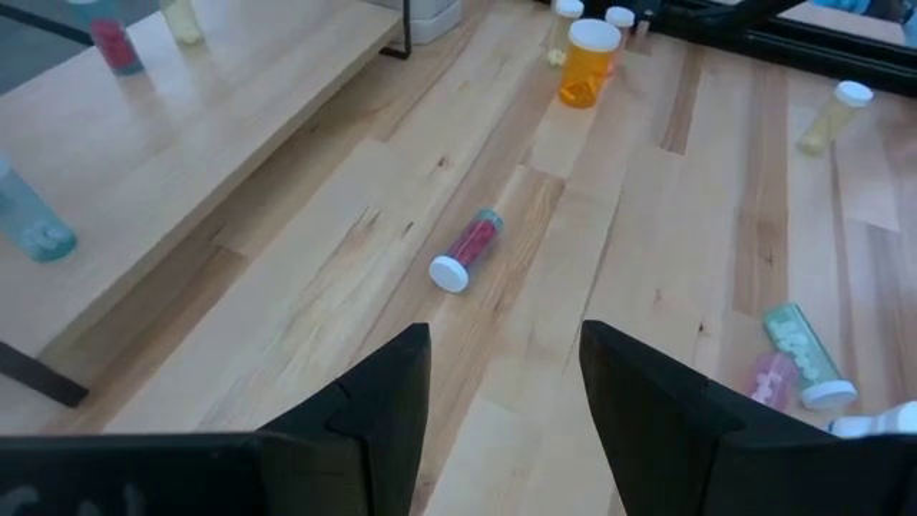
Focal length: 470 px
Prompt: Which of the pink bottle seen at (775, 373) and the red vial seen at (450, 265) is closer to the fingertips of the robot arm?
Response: the red vial

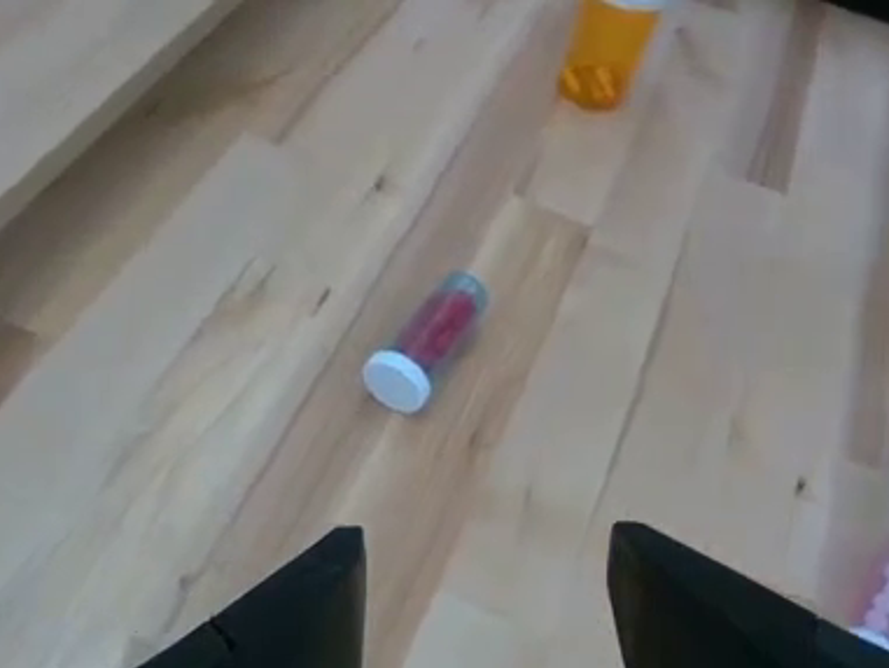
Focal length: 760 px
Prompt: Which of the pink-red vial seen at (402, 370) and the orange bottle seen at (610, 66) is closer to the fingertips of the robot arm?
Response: the pink-red vial

